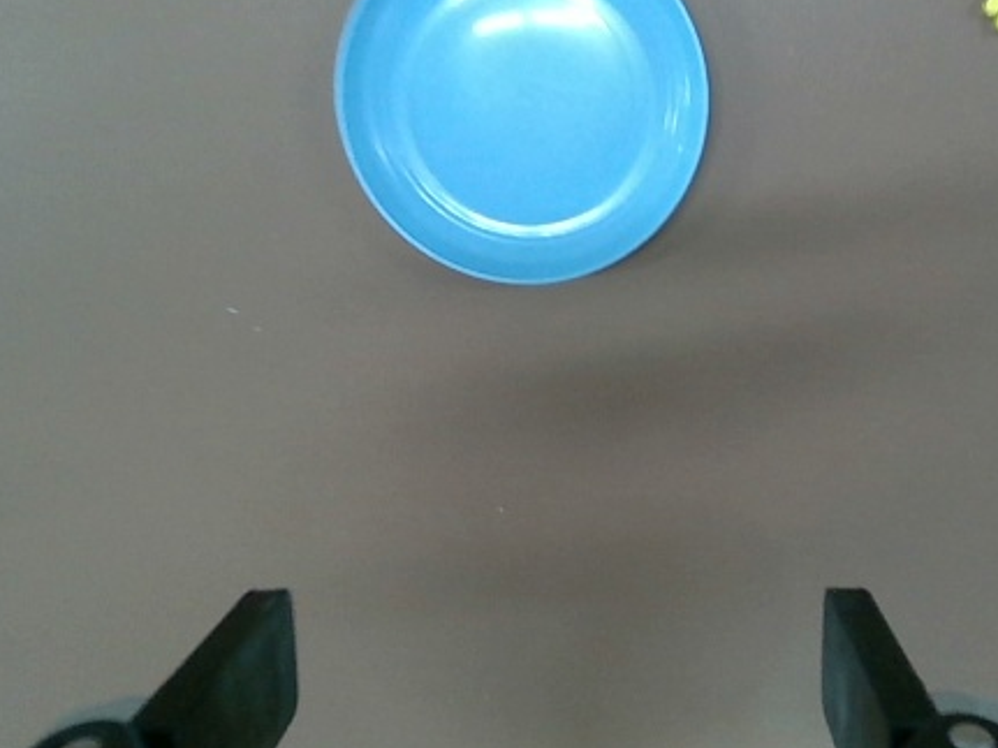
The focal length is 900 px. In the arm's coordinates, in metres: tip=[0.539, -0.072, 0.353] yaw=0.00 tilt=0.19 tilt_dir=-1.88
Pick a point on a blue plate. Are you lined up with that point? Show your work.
Blue plate: at (522, 91)
Where the gripper would land: (634, 219)
Error right in the image ≈ -0.061 m
Error up in the image ≈ 0.069 m
Image right, in the arm's axes = (cos(yaw), sin(yaw)) = (cos(0.00), sin(0.00)) = (1.000, 0.000)
Image up, in the arm's axes = (-sin(yaw), cos(yaw)) = (0.000, 1.000)
Move = error right · image right + error up · image up = -0.061 · (1.000, 0.000) + 0.069 · (0.000, 1.000) = (-0.061, 0.069) m
Target = tip + move = (0.539, -0.072) + (-0.061, 0.069) = (0.478, -0.003) m
Length of the move = √((-0.061)² + 0.069²) = 0.092 m
Lined up (within 0.02 m)? 0.092 ≥ 0.02, so no
